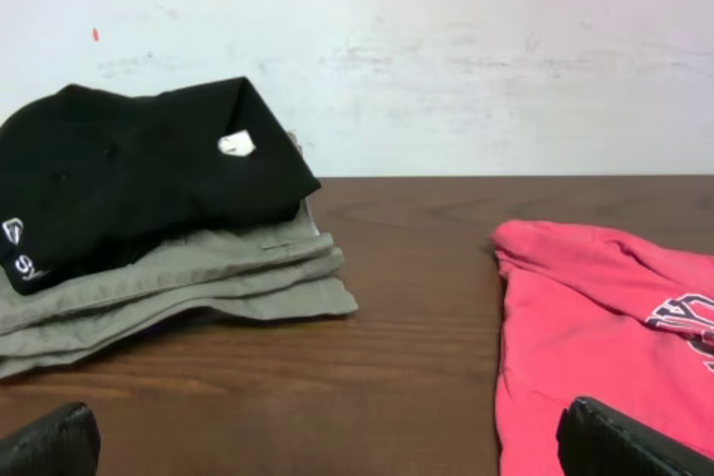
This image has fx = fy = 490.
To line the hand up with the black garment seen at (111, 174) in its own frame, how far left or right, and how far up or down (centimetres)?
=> 15.1 centimetres left / 2.7 centimetres down.
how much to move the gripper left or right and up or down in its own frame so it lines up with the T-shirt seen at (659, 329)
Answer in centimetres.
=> 25.8 centimetres right / 14.9 centimetres down.
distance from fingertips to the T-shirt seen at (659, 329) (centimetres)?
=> Approximately 38.6 centimetres.
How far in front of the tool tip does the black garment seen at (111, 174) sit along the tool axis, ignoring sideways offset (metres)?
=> Approximately 0.254 metres.
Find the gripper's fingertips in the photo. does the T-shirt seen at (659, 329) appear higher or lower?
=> Higher.
